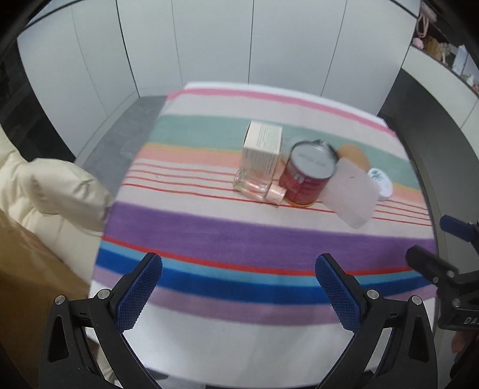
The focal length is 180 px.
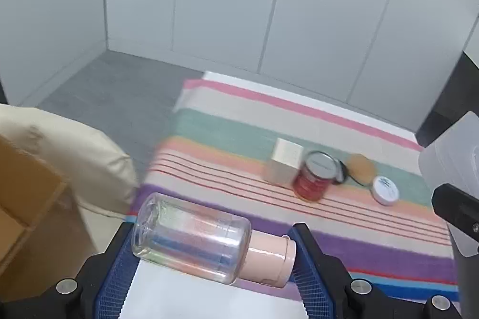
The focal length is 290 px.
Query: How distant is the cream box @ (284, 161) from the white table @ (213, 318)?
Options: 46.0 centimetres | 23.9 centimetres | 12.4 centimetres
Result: 23.9 centimetres
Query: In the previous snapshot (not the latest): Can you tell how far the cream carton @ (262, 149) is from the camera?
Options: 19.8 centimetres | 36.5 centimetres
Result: 19.8 centimetres
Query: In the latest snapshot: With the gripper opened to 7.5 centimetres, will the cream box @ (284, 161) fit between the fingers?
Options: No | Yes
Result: Yes
